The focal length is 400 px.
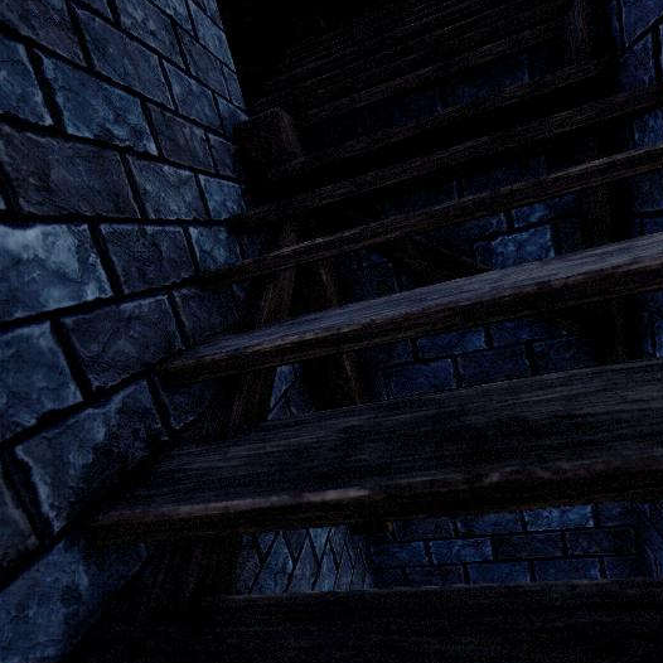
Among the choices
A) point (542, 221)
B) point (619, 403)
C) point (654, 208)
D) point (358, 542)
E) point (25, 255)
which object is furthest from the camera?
point (358, 542)

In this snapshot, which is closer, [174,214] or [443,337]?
[174,214]

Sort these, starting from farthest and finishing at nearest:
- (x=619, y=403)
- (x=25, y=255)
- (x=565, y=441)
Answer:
1. (x=25, y=255)
2. (x=619, y=403)
3. (x=565, y=441)

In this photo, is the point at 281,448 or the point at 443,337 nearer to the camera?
the point at 281,448

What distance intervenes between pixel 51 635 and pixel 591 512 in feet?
8.14

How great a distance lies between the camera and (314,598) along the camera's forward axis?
0.65 metres

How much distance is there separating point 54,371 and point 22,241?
0.82 feet

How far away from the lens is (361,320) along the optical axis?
90 centimetres

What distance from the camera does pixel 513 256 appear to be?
197 centimetres

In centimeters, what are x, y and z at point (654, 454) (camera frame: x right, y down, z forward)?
(42, 16, 51)

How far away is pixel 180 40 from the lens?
1545 millimetres

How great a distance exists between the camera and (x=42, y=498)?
2.27 ft

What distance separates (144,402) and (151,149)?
2.50 ft

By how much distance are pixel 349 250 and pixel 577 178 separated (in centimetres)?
61

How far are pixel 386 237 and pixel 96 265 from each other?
735 mm

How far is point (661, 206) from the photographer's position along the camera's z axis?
1.38 metres

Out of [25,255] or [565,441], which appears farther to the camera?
[25,255]

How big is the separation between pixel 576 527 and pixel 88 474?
97.5 inches

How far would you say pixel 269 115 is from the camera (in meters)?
1.78

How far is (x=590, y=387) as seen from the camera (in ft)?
2.39

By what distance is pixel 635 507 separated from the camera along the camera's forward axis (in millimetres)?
2115

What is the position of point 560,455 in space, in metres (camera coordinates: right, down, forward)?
(0.32, 0.17, 0.56)

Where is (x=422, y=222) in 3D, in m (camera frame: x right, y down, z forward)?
(0.25, -0.30, 1.12)
